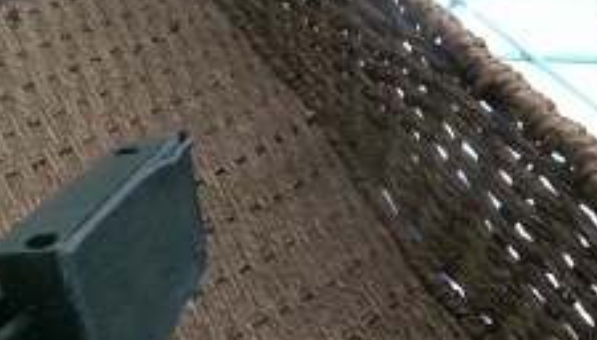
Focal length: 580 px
[INFO] farther target (the point at <269, 333>, the point at <149, 203>): the point at <269, 333>
[INFO] nearer the camera, the point at <287, 314> or the point at <141, 73>: the point at <287, 314>
[INFO] closer to camera (the point at <595, 96> vs the point at <197, 264>): the point at <197, 264>
[INFO] depth to the point at <338, 304>: 23cm
[INFO] the point at <141, 73> distance from the point at <287, 314>: 16cm
